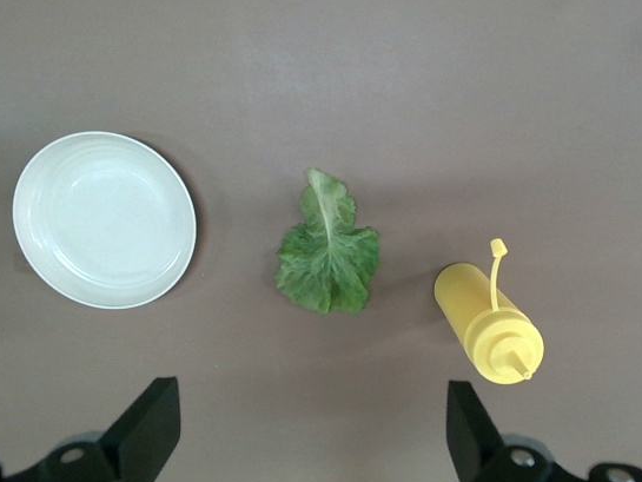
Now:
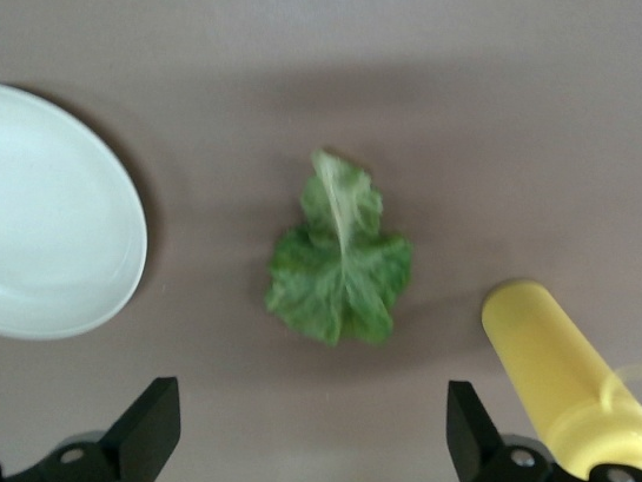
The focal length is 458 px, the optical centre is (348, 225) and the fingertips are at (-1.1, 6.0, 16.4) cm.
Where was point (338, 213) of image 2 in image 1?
[324, 210]
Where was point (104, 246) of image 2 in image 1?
[164, 242]
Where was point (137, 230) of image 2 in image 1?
[189, 228]
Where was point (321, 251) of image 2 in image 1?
[314, 241]
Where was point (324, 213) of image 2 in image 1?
[316, 213]
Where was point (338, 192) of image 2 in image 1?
[324, 195]
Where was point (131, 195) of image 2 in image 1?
[187, 202]
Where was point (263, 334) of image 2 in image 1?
[273, 308]
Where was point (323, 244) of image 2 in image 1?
[316, 236]
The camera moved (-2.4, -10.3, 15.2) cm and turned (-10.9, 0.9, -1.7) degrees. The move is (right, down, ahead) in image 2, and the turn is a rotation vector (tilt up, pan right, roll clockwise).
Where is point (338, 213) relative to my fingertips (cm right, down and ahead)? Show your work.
Same point in image 1: (324, 210)
Lens distortion: small
With the camera's turn undone = (324, 210) rotated by (10.9, -0.9, 1.7) degrees = (318, 120)
Shift in y = 120 − 213 = -93 px
Pixels from centre = 120 − 225 = -105 px
Depth = (focal length × move down − pixels from centre × move ahead) / shift = (458 × (-10.3) − (-105) × 15.2) / (-93) = (-4717.4 − (-1596)) / (-93) = -3121.4 / (-93) = 33.6 cm
Right of the camera = (x − centre x) × depth / focal length = (338 − 348) × 33.6 / 458 = -0.7 cm
Down from the camera = (y − centre y) × depth / focal length = (213 − 225) × 33.6 / 458 = -0.9 cm
From the fingertips = (right, down, depth) − fingertips = (-0.7, -0.9, 33.6) − (-1.1, 6.0, 16.4) = (0.4, -6.9, 17.2) cm
Would closing now pinch that exact spot? no
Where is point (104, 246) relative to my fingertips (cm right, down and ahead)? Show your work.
Same point in image 1: (164, 242)
Lens distortion: small
With the camera's turn undone = (164, 242) rotated by (10.9, -0.9, 1.7) degrees = (154, 148)
Shift in y = 148 − 246 = -98 px
Pixels from centre = 148 − 225 = -77 px
Depth = (focal length × move down − pixels from centre × move ahead) / shift = (458 × (-10.3) − (-77) × 15.2) / (-98) = (-4717.4 − (-1170.4)) / (-98) = -3547 / (-98) = 36.2 cm
Right of the camera ≈ -19.5 cm
Down from the camera ≈ 1.7 cm
From the fingertips = (right, down, depth) − fingertips = (-19.5, 1.7, 36.2) − (-1.1, 6.0, 16.4) = (-18.4, -4.3, 19.8) cm
Would closing now pinch that exact spot? no
